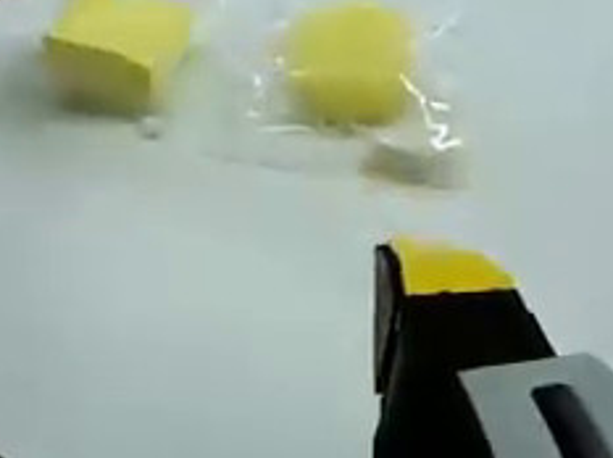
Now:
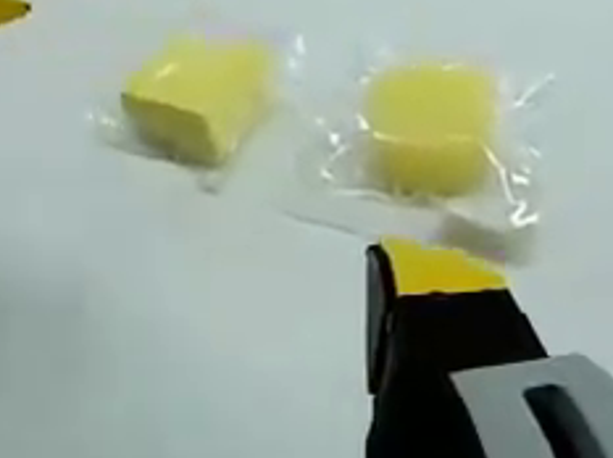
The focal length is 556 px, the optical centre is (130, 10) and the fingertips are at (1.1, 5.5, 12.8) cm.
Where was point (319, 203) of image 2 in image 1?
[247, 141]
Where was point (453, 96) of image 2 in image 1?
[373, 33]
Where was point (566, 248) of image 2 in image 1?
[492, 169]
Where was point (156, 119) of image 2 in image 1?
[88, 75]
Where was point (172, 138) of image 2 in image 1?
[105, 90]
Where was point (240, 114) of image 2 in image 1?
[172, 64]
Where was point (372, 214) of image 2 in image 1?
[297, 148]
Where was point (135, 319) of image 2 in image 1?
[82, 266]
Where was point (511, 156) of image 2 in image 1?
[431, 85]
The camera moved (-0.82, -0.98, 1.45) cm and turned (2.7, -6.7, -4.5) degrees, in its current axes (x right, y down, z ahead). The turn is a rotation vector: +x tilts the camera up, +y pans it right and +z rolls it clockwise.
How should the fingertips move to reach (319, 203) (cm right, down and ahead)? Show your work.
Same point in image 1: (247, 141)
Lens distortion: too large to triangulate
Depth ≈ 29.0 cm
Right of the camera ≈ 10.8 cm
Down from the camera ≈ 11.1 cm
From the fingertips = (right, down, depth) - fingertips = (10.8, 11.1, 29.0) - (1.1, 5.5, 12.8) = (9.7, 5.6, 16.2) cm
Would closing now pinch that exact spot? no
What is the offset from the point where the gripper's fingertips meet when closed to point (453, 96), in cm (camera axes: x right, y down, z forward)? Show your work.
Same point in image 1: (373, 33)
Lens distortion: too large to triangulate
Depth ≈ 26.5 cm
Right of the camera ≈ 17.7 cm
Down from the camera ≈ 4.7 cm
From the fingertips = (right, down, depth) - fingertips = (17.7, 4.7, 26.5) - (1.1, 5.5, 12.8) = (16.6, -0.8, 13.7) cm
Would closing now pinch that exact spot? no
